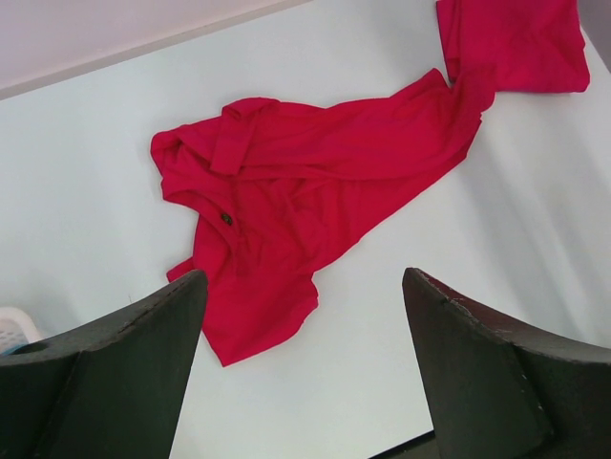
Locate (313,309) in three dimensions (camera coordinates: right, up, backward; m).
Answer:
(0.007, -0.107, -0.523)

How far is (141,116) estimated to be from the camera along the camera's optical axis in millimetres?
590

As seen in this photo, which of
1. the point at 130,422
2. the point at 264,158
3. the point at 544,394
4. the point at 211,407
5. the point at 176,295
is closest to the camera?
the point at 544,394

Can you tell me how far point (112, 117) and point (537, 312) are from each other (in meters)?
0.71

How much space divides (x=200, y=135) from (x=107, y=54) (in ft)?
0.76

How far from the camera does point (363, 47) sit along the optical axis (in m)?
0.62

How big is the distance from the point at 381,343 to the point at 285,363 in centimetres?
13.7

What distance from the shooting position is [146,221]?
556 millimetres

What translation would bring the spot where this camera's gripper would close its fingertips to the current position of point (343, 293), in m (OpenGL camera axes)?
(0.052, -0.070, -0.391)

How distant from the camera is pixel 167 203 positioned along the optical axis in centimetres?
56.2

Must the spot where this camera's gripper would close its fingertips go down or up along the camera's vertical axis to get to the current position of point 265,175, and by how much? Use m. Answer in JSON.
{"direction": "up", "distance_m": 0.103}

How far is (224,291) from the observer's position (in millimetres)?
523

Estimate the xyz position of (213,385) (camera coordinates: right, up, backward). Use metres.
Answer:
(-0.132, -0.212, -0.513)

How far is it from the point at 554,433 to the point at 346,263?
1.597ft

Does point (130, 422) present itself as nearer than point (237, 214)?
Yes

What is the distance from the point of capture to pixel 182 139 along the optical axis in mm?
540

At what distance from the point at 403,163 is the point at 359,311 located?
23.0 cm

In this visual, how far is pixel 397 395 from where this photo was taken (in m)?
0.52

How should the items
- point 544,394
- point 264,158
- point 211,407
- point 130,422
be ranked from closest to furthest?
point 544,394
point 130,422
point 211,407
point 264,158

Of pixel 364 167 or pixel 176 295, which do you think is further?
pixel 364 167

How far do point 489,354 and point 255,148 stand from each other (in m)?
0.53

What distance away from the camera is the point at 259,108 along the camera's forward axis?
1.899 feet

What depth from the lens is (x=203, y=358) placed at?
520mm

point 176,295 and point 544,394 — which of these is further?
point 176,295

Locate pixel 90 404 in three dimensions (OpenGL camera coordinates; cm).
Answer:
(-4.1, -3.2, -7.0)

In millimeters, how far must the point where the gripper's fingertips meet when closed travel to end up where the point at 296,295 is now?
380

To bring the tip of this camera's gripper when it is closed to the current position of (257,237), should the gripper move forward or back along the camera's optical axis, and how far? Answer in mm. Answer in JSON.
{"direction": "forward", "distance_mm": 397}
